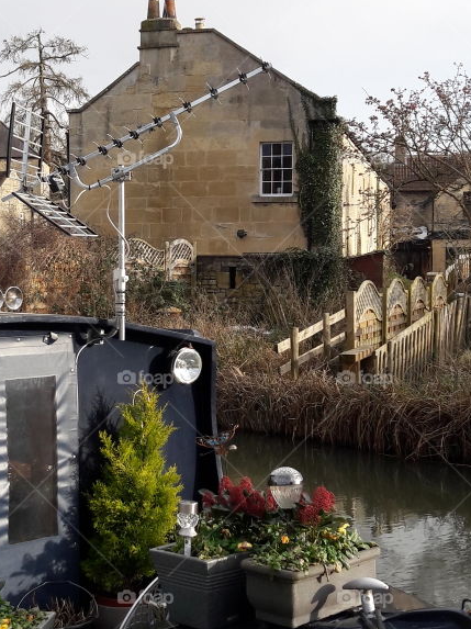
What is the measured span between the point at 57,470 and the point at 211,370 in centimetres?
128

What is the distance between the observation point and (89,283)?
17166 millimetres

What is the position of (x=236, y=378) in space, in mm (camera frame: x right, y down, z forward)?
(7, 857, 14805)

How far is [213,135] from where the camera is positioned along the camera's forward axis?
23117 millimetres

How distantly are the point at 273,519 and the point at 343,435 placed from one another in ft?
30.7

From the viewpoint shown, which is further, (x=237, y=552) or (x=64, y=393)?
(x=64, y=393)

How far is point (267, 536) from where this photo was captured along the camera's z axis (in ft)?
15.1

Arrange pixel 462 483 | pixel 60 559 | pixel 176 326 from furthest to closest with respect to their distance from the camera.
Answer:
pixel 176 326
pixel 462 483
pixel 60 559

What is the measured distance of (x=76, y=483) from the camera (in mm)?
5563

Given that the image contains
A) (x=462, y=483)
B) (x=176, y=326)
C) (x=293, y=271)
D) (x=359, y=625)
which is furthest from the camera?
(x=293, y=271)

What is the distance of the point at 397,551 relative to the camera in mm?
10013

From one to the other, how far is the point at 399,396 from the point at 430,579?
4.54m

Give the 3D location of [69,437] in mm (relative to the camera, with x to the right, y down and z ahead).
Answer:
(-847, 629, 5541)

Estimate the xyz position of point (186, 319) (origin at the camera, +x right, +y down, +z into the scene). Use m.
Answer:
(-0.77, 0.08, 16.93)

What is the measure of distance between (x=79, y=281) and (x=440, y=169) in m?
6.48

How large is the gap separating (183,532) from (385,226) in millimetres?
20041

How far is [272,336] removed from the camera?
16769 mm

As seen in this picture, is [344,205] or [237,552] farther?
[344,205]

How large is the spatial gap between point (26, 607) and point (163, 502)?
2.80 ft

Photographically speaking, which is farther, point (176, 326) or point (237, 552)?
point (176, 326)

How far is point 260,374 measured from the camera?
48.6 feet

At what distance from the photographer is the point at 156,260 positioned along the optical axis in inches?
802

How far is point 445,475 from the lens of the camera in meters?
12.7
